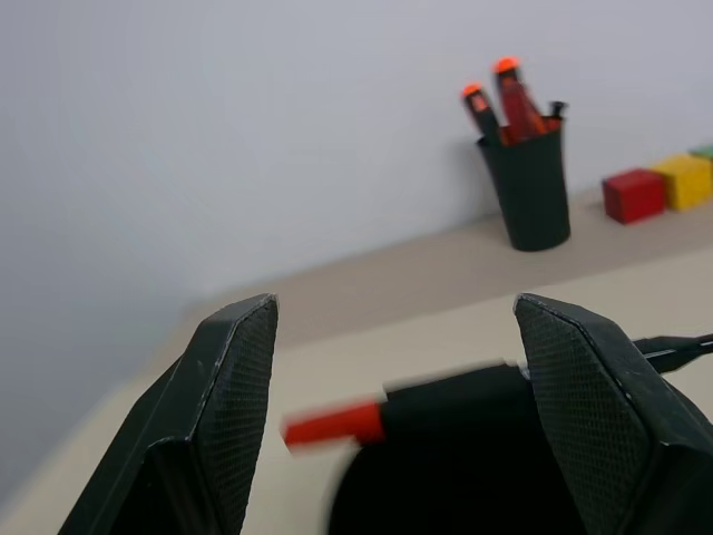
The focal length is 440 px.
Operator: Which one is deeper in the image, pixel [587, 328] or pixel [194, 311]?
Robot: Pixel [194, 311]
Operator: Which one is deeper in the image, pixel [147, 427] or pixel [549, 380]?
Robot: Pixel [549, 380]
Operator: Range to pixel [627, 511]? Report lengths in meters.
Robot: Roughly 0.06 m
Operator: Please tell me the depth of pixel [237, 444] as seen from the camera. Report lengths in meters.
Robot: Roughly 0.07 m
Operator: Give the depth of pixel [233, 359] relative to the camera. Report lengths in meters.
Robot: Roughly 0.07 m
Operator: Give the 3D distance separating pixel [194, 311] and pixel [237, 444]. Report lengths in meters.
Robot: Roughly 0.56 m
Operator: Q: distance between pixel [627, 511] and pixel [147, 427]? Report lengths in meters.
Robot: Roughly 0.07 m
